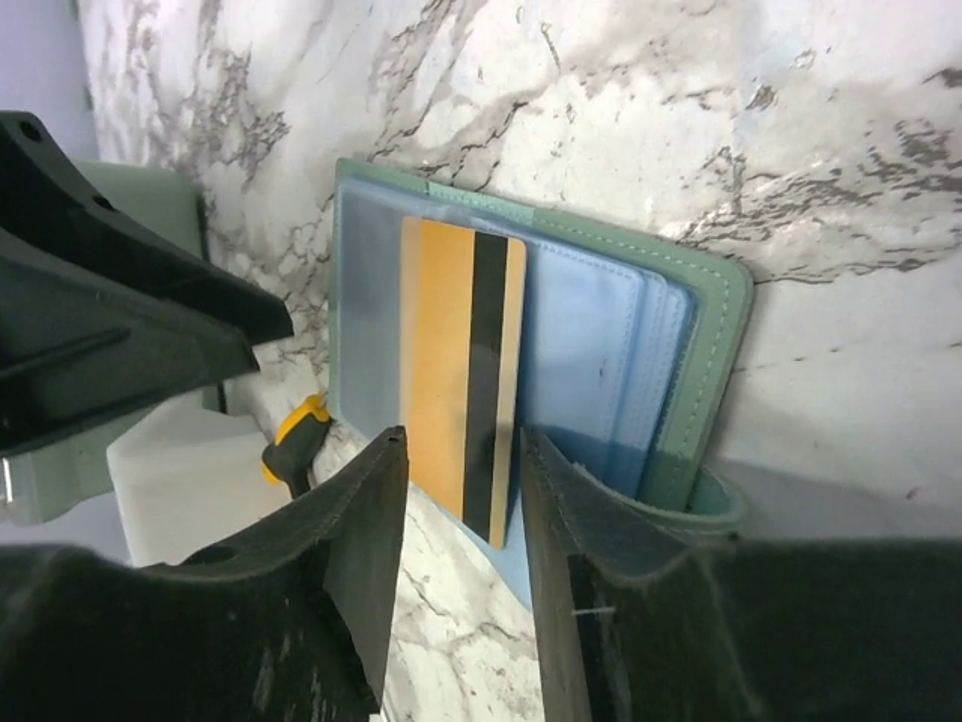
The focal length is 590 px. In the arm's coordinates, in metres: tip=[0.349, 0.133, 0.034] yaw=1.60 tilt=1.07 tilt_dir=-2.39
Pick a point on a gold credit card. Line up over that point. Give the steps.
Gold credit card: at (462, 274)
Where the gripper would land: (496, 434)
Error right in the picture ~ -0.011 m
Error up in the picture ~ 0.042 m
Picture right, in the arm's axes = (cos(yaw), sin(yaw)) = (cos(1.60), sin(1.60)) = (-0.029, 1.000)
Picture up, in the arm's axes = (-sin(yaw), cos(yaw)) = (-1.000, -0.029)
Move = error right * picture right + error up * picture up = -0.011 * (-0.029, 1.000) + 0.042 * (-1.000, -0.029) = (-0.042, -0.012) m
Target = tip + move = (0.349, 0.133) + (-0.042, -0.012) = (0.307, 0.121) m
Distance to move = sqrt((-0.042)**2 + (-0.012)**2) = 0.044 m
Already lined up (within 0.02 m)? 0.044 >= 0.02, so no
